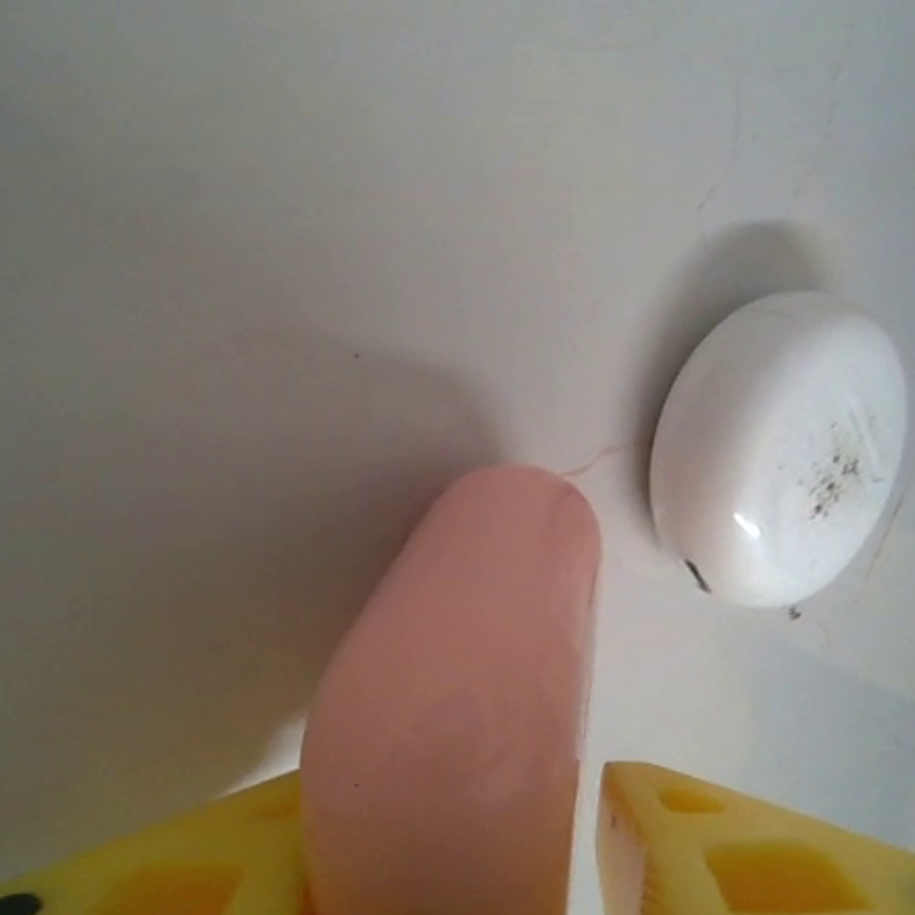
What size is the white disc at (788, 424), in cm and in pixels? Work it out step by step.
True span ≈ 4.6 cm
Endpoints: (714, 593), (843, 301)
Span in the image = √((843 − 714)² + (593 − 301)²) = 319 px
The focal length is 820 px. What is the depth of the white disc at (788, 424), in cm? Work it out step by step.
Distance from the camera = focal length × true span / span in the image = 820 × 4.6 / 319 = 11.8 cm
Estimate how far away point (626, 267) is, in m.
0.111
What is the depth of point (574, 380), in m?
0.111
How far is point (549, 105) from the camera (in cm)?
9.7
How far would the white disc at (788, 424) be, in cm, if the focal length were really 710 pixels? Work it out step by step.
Distance from the camera = focal length × true span / span in the image = 710 × 4.6 / 319 = 10.2 cm
